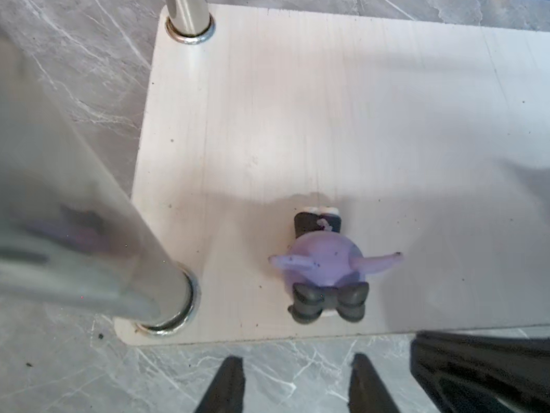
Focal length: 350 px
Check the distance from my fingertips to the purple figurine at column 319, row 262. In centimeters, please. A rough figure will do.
5
